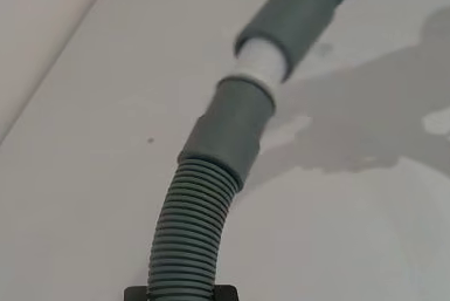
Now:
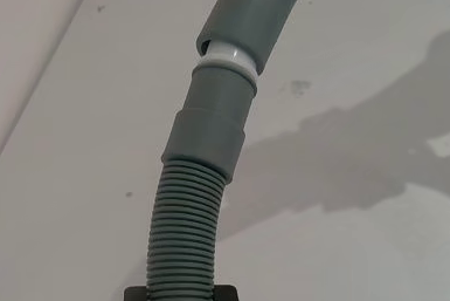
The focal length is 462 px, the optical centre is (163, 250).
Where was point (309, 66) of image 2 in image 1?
[323, 42]
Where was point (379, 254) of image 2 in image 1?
[366, 217]
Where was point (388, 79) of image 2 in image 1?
[397, 58]
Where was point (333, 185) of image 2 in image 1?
[331, 152]
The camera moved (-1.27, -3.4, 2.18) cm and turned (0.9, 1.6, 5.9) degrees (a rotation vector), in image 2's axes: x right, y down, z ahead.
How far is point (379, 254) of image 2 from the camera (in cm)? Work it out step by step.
Same point in image 1: (366, 217)
Lens distortion: small
With the camera's turn undone = (366, 217) rotated by (-0.9, -1.6, -5.9) degrees = (347, 205)
Disparity in y = 205 - 254 = -49 px
Pixels from centre = 205 - 250 = -45 px
Depth = (focal length × move down - pixels from centre × move ahead) / disparity = (462 × (-3.4) - (-45) × 2.18) / (-49) = (-1570.8 - (-98.1)) / (-49) = -1472.7 / (-49) = 30.1 cm
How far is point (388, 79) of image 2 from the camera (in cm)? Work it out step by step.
Same point in image 1: (397, 58)
Lens distortion: small
With the camera's turn undone = (397, 58) rotated by (-0.9, -1.6, -5.9) degrees = (359, 47)
Disparity in y = 47 - 79 = -32 px
Pixels from centre = 47 - 250 = -203 px
Depth = (focal length × move down - pixels from centre × move ahead) / disparity = (462 × (-3.4) - (-203) × 2.18) / (-32) = (-1570.8 - (-442.54)) / (-32) = -1128.26 / (-32) = 35.3 cm
